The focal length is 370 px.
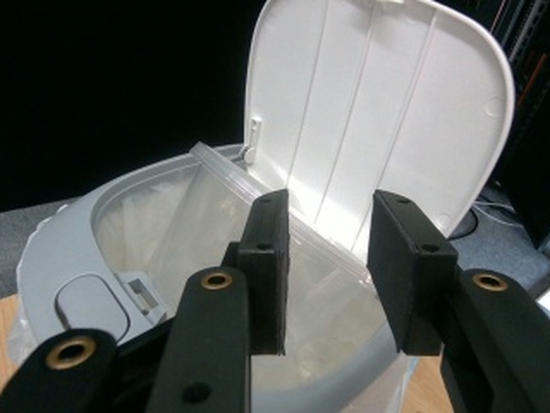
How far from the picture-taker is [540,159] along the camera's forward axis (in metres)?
1.514

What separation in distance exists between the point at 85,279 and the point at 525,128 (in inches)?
78.59

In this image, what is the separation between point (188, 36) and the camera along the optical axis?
3.800ft

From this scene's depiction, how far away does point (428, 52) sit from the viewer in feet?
0.559

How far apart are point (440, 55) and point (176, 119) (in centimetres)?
122.5

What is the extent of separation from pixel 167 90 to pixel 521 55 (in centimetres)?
154.5

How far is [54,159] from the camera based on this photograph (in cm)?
117.5

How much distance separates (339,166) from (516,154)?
1877mm

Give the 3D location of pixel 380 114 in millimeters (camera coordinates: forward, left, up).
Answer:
(199, -57, 50)

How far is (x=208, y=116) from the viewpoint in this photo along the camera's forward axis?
1357mm

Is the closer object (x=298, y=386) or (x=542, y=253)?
(x=298, y=386)

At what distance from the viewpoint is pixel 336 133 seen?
224 millimetres

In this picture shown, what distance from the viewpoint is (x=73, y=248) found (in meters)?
0.186

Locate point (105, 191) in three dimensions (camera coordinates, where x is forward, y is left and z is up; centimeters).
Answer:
(22.4, 9.9, 0.9)

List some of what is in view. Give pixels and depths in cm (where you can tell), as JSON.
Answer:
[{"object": "clear zip bag", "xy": [229, 207]}, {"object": "raised lid", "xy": [385, 110], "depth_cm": 19.6}]

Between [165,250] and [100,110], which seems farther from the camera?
[100,110]

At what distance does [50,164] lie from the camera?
46.34 inches

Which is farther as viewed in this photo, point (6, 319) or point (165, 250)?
point (6, 319)
